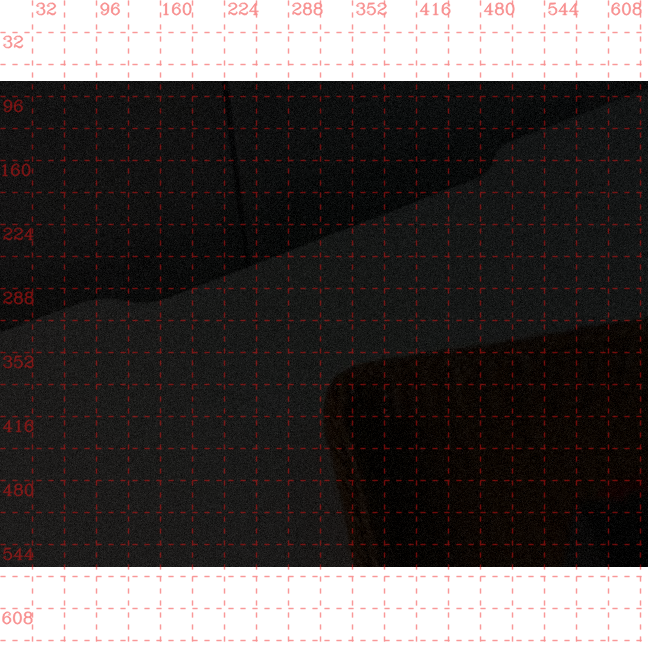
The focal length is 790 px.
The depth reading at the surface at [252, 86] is 64 centimetres.
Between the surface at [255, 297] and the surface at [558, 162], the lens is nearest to the surface at [255, 297].
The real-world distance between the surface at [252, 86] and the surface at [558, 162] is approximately 33 centimetres.
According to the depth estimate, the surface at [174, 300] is 69 centimetres from the camera.
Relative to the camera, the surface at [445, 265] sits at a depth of 70 centimetres.
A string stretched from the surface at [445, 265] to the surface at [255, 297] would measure 17 centimetres.
